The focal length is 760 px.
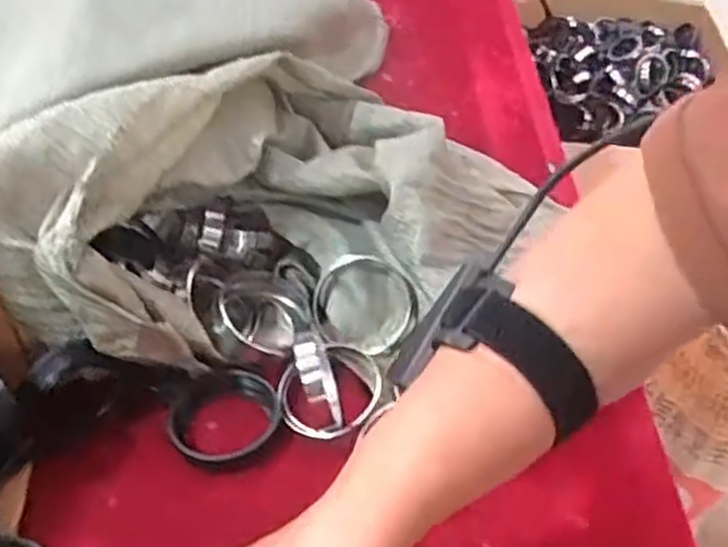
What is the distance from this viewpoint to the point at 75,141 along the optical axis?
0.513 m

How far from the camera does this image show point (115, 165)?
0.461m

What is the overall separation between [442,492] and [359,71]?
63.0cm

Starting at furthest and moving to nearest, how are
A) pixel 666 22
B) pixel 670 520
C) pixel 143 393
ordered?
pixel 666 22 → pixel 143 393 → pixel 670 520

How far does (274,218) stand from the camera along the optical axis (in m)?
0.574

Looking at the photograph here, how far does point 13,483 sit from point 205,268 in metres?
0.197

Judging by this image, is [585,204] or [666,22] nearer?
[585,204]

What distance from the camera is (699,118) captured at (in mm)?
277

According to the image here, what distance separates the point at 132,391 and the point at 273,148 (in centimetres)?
20.2

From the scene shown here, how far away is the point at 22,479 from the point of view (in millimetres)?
460

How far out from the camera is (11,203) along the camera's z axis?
470 mm

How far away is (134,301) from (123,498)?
0.397 feet

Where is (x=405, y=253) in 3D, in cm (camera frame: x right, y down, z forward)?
(2.7, -1.3, 49.0)

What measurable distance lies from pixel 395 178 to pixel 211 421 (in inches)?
8.10

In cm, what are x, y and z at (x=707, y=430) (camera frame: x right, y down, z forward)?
(31.9, 14.6, 70.4)

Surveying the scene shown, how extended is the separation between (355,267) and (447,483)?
29.4 cm

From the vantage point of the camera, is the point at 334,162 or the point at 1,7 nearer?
the point at 334,162

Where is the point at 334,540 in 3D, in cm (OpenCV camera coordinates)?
(-1.1, 9.5, 27.1)

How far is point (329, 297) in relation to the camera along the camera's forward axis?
560mm

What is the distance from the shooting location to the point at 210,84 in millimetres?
494

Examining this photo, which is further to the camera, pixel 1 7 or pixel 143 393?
pixel 1 7

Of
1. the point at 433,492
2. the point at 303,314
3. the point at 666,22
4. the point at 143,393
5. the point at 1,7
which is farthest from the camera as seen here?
the point at 666,22

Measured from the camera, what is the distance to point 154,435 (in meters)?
0.495
